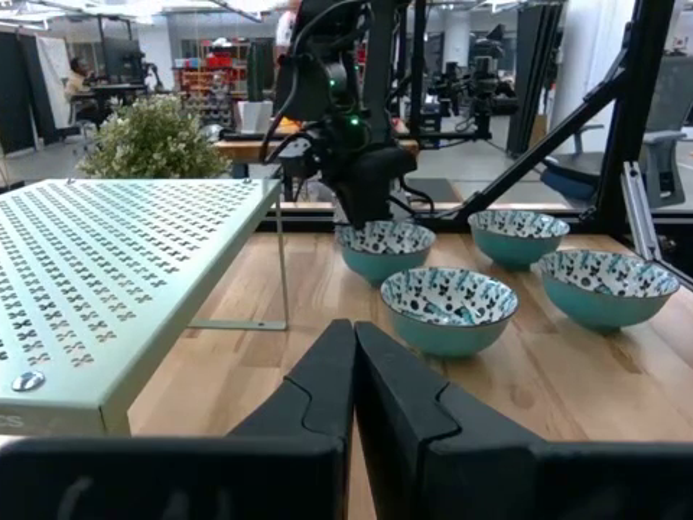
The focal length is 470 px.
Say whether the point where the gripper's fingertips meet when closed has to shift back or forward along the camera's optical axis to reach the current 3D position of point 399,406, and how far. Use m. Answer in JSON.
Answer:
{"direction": "back", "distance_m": 0.040}

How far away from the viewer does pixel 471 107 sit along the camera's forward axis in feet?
10.876

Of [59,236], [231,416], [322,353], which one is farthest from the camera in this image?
[231,416]

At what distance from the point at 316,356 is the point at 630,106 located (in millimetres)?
806

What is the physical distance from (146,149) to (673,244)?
834 millimetres

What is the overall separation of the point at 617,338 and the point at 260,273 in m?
0.410

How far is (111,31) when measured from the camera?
3.288m

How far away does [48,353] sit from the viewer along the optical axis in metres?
0.155

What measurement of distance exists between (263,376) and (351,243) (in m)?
0.255

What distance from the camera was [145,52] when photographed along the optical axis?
11.323ft

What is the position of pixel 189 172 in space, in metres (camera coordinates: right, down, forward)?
(-0.216, -0.120, 0.630)

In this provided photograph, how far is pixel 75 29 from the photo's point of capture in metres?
3.324

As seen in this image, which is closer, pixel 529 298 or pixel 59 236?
pixel 59 236

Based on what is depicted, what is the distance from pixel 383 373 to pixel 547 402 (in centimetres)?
35.0

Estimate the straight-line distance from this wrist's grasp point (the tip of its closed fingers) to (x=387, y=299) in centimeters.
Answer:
33.1

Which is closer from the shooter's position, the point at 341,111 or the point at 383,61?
the point at 341,111

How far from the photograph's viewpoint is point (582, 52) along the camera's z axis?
3454mm

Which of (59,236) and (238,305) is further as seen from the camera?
(238,305)

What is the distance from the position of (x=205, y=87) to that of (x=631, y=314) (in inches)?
115.47

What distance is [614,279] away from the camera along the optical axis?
50.7 centimetres

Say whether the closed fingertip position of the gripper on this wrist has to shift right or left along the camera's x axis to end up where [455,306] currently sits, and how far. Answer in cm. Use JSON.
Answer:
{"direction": "right", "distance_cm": 10.2}

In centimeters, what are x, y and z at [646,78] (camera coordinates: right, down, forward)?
(43.5, -26.4, 70.7)

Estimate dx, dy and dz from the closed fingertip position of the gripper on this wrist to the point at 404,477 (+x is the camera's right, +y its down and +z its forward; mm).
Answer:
(5, 12, -41)

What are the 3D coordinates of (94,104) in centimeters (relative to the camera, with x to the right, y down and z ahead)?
(-191.9, -118.1, 343.0)

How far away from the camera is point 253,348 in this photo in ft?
1.459

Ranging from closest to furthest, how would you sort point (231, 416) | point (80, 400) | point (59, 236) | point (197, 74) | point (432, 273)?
point (80, 400)
point (59, 236)
point (231, 416)
point (432, 273)
point (197, 74)

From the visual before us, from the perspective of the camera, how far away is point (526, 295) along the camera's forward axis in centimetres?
56.3
